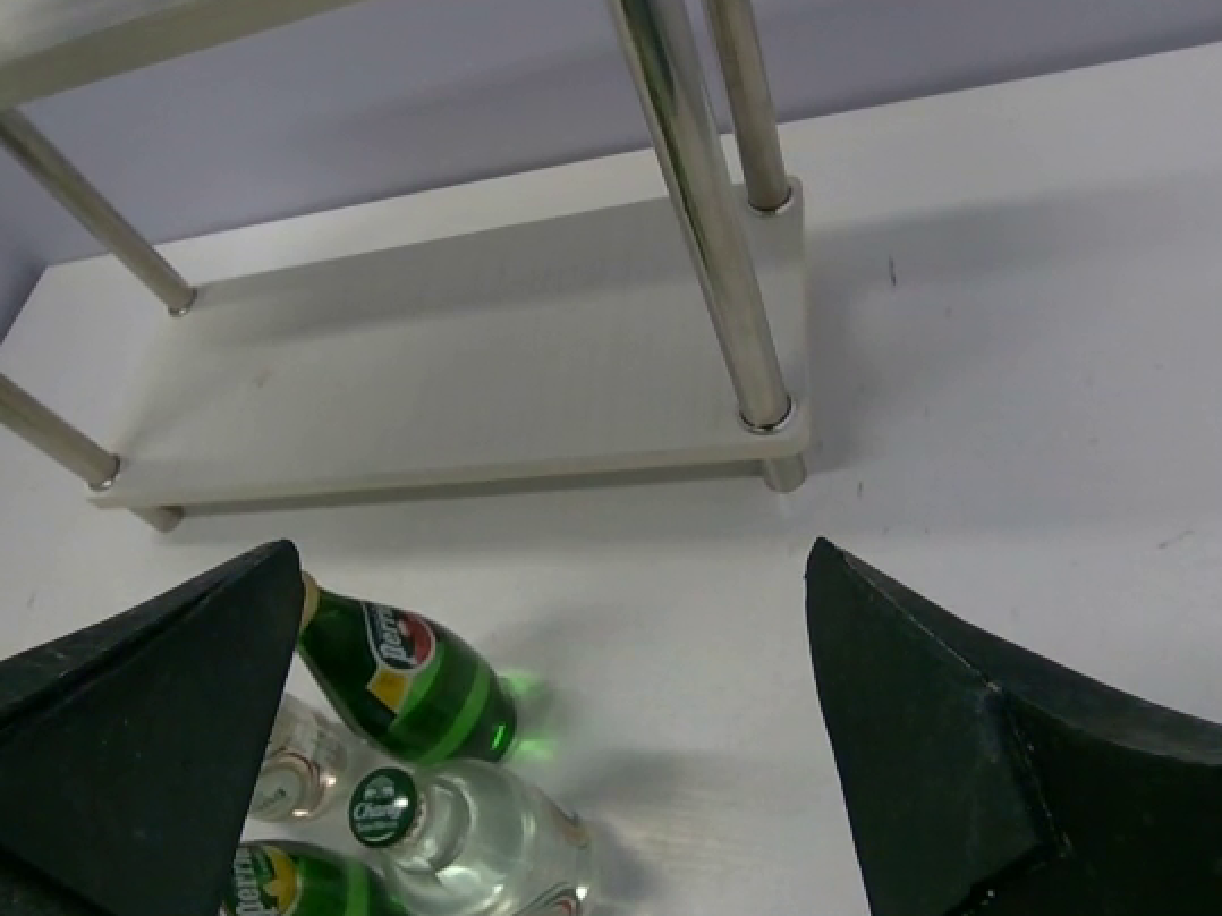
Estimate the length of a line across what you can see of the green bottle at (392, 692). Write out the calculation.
Actual span ~ 5.9 cm
Edge pixels: (370, 737), (429, 619)
Span in pixels = sqrt((429 - 370)**2 + (737 - 619)**2) = 132 px
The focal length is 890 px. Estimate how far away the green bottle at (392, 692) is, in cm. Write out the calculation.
Distance from the camera = focal length * actual span / span in pixels = 890 * 5.9 / 132 = 39.8 cm
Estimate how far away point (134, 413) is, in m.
0.645
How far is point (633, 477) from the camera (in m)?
0.550
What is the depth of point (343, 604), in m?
0.383
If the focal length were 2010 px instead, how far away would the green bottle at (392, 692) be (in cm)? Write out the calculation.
Distance from the camera = focal length * actual span / span in pixels = 2010 * 5.9 / 132 = 89.8 cm
